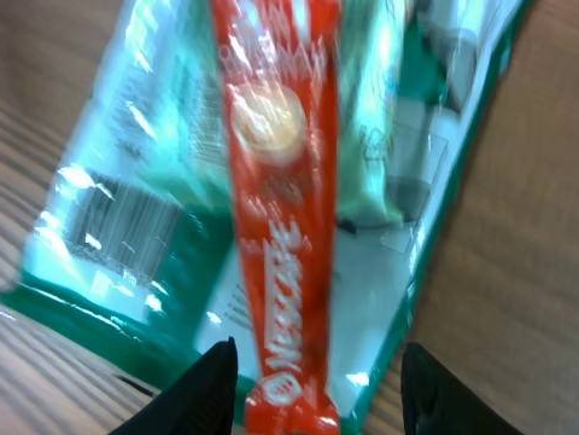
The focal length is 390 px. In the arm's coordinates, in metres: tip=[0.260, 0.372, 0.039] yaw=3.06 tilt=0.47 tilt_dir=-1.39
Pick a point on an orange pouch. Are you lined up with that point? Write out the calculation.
Orange pouch: pixel (275, 34)
Where the gripper would land: (327, 334)
Offset right in the image ≈ -0.009 m
Offset up in the image ≈ 0.076 m
Image right, in the arm's axes = (cos(yaw), sin(yaw)) = (cos(3.06), sin(3.06)) = (-0.997, 0.082)
Image up, in the arm's axes = (-sin(yaw), cos(yaw)) = (-0.082, -0.997)
Move = offset right · image right + offset up · image up = -0.009 · (-0.997, 0.082) + 0.076 · (-0.082, -0.997) = (0.003, -0.077) m
Goal = tip + move = (0.260, 0.372) + (0.003, -0.077) = (0.263, 0.295) m
Distance to move = √(0.003² + (-0.077)²) = 0.077 m
Lined up (within 0.02 m)? 0.077 ≥ 0.02, so no
